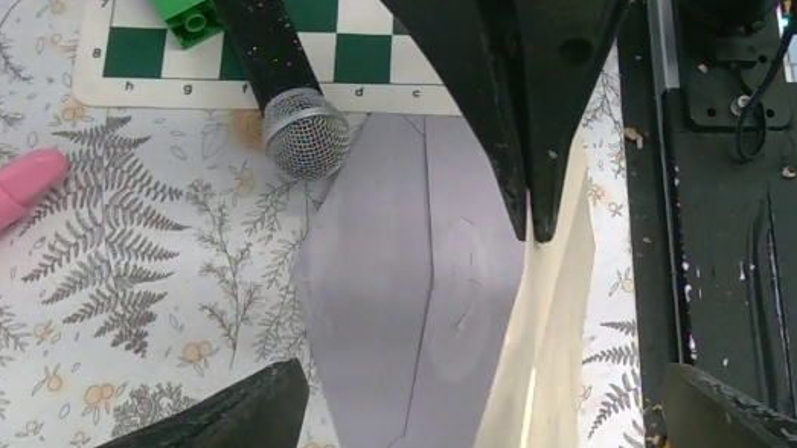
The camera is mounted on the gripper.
How far ahead, along the approach direction, is the microphone from the gripper fingers in metres? Leave out the unit. 0.229
What is the lateral distance, with direction, from the gripper tips to the microphone in metres? Leave out the unit. Use signs: + is right. -0.100
